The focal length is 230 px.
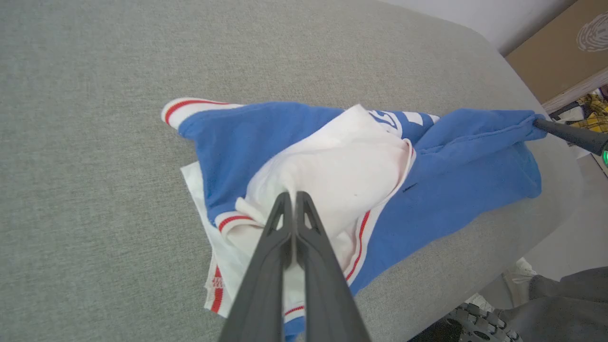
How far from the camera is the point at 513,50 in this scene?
3.015 feet

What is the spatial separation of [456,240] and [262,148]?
0.229 metres

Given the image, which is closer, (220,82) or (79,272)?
(79,272)

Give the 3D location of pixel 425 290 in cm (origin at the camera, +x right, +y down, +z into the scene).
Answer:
(11.7, 11.9, 21.9)

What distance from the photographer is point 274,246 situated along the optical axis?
0.244 ft

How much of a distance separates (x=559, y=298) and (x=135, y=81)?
77.9cm

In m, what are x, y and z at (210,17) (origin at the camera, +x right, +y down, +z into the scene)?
(-0.097, -0.155, 0.240)

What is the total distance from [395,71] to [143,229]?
12.48 inches

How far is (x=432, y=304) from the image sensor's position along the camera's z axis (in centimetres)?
22.1

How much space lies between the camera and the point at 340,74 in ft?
0.850

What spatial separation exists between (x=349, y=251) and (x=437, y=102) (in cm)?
24.8

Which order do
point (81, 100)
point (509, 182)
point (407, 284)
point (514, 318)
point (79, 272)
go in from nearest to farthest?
point (79, 272)
point (81, 100)
point (407, 284)
point (509, 182)
point (514, 318)

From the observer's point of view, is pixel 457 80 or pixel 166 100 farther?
pixel 457 80

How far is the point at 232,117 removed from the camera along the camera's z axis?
153 mm

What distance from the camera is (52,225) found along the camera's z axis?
0.130 metres

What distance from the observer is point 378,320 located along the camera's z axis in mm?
193

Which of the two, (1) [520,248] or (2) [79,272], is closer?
(2) [79,272]

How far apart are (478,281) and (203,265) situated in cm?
28.6

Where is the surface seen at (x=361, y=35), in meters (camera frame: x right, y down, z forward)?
(0.080, -0.178, 0.318)

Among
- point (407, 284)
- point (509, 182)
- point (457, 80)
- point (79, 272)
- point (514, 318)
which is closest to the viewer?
point (79, 272)

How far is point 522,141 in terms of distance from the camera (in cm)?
32.3

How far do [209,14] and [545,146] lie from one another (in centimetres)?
58.9

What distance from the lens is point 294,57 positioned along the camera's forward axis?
248 millimetres
